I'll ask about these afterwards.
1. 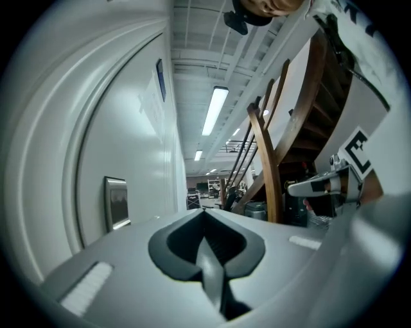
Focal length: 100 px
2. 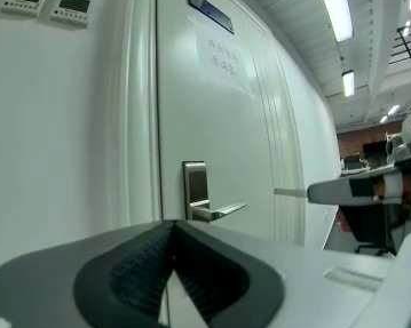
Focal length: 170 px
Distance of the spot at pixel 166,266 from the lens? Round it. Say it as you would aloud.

Ten centimetres.

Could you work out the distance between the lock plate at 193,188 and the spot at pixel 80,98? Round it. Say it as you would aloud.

Thirty centimetres.

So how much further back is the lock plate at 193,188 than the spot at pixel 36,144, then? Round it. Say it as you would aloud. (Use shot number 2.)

Twenty-one centimetres.

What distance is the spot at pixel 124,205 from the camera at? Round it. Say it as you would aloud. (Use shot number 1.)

Eighteen centimetres.

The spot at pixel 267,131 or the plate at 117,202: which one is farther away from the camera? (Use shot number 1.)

The spot at pixel 267,131.

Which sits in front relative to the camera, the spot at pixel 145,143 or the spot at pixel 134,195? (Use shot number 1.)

The spot at pixel 134,195.

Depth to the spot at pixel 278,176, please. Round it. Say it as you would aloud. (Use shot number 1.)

One hundred five centimetres.

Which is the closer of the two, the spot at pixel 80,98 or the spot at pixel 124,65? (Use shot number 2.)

The spot at pixel 80,98.

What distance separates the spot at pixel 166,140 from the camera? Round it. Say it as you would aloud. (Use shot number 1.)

Seventy centimetres.

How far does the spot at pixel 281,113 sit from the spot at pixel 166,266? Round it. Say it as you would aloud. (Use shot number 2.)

Ninety-eight centimetres.

